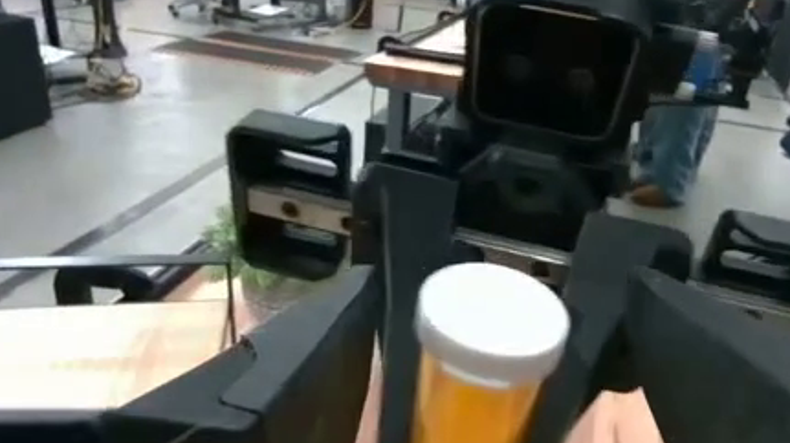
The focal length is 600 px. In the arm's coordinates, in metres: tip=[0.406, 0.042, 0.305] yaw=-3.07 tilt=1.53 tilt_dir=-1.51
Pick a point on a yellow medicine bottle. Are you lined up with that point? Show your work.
Yellow medicine bottle: at (493, 317)
Where the gripper would land if it went straight down: (513, 296)
Error right in the image ≈ -0.005 m
Error up in the image ≈ -0.012 m
Image right, in the arm's axes = (cos(yaw), sin(yaw)) = (cos(-3.07), sin(-3.07)) = (-0.997, -0.072)
Image up, in the arm's axes = (-sin(yaw), cos(yaw)) = (0.072, -0.997)
Move = error right · image right + error up · image up = -0.005 · (-0.997, -0.072) + (-0.012) · (0.072, -0.997) = (0.004, 0.012) m
Goal = tip + move = (0.406, 0.042) + (0.004, 0.012) = (0.410, 0.054) m
Distance to move = √(0.004² + 0.012²) = 0.013 m
Lined up (within 0.02 m)? 0.013 < 0.02, so yes
